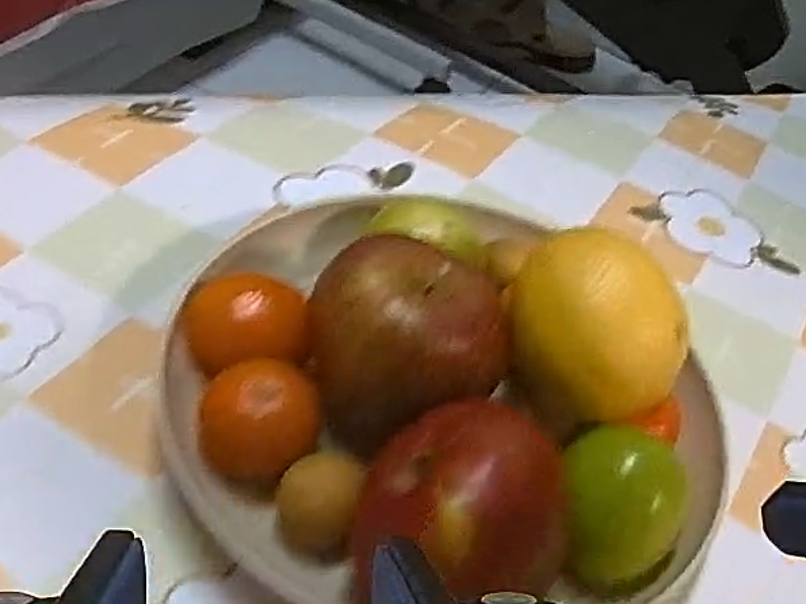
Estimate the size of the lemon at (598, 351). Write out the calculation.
Actual size: about 6.0 cm
Endpoints: (598, 229), (598, 421)
Apparent size = 421 - 229 = 192 px
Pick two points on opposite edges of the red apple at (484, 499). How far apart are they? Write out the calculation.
Actual size: about 5.6 cm
Endpoints: (361, 499), (564, 499)
Apparent size = 564 - 361 = 203 px
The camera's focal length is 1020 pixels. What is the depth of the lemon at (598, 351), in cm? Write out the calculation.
Depth = focal length * actual size / apparent size = 1020 * 6.0 / 192 = 31.9 cm
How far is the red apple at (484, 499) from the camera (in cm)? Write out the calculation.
Depth = focal length * actual size / apparent size = 1020 * 5.6 / 203 = 28.1 cm
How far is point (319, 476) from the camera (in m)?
0.297
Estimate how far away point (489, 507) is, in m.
0.257
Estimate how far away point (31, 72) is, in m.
1.093
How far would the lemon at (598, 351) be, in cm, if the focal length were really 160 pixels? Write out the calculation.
Depth = focal length * actual size / apparent size = 160 * 6.0 / 192 = 5.0 cm
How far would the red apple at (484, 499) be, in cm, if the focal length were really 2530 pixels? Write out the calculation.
Depth = focal length * actual size / apparent size = 2530 * 5.6 / 203 = 69.8 cm
